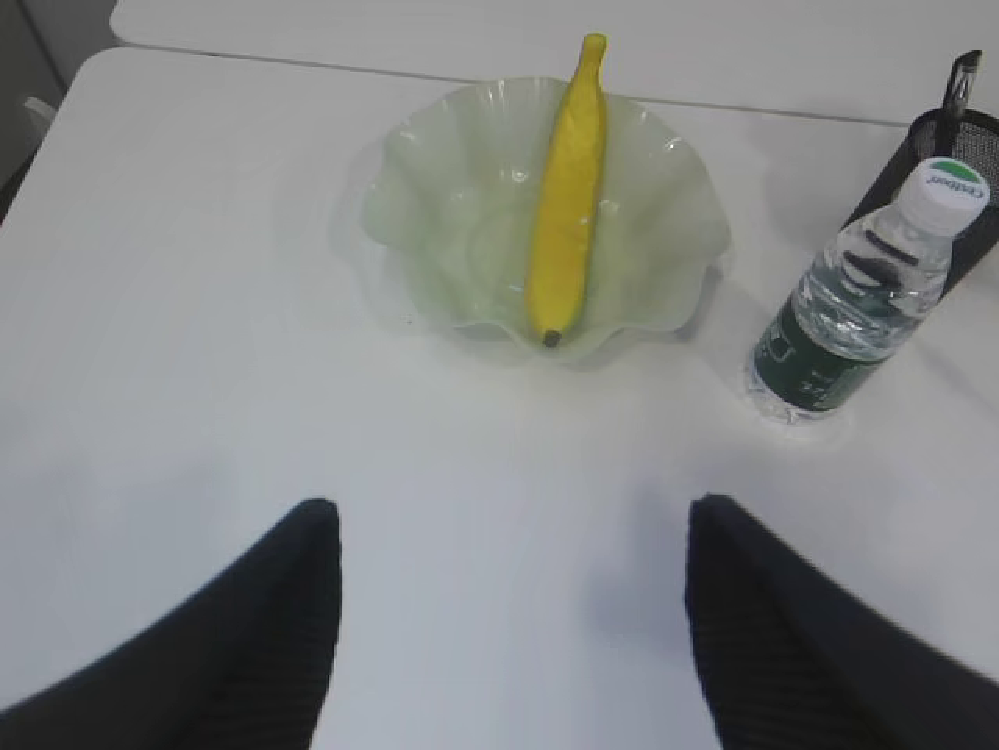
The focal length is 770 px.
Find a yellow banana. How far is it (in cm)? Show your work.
Location: (570, 183)
Edges: (543, 186), (598, 194)
Size in the image = sqrt((598 - 543)^2 + (194 - 186)^2) = 56 px
Actual size ≈ 3.7 cm
Distance from the camera = focal length * actual size / size in the image = 770 * 3.7 / 56 = 50.9 cm
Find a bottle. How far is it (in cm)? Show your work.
Location: (876, 280)
Edges: (823, 252), (914, 330)
Size in the image = sqrt((914 - 823)^2 + (330 - 252)^2) = 120 px
Actual size ≈ 5.7 cm
Distance from the camera = focal length * actual size / size in the image = 770 * 5.7 / 120 = 36.6 cm
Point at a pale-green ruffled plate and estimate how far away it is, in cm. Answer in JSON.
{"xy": [453, 196], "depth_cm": 51.1}
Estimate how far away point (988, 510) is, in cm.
44.1
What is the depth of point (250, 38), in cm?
59.6
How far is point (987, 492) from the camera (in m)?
0.447
